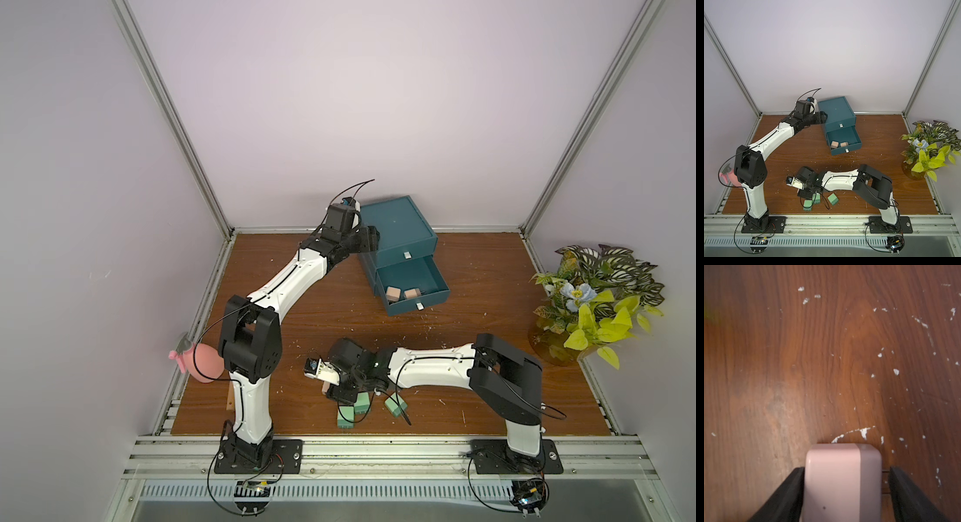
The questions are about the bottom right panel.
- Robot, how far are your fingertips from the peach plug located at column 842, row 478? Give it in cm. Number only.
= 2.2
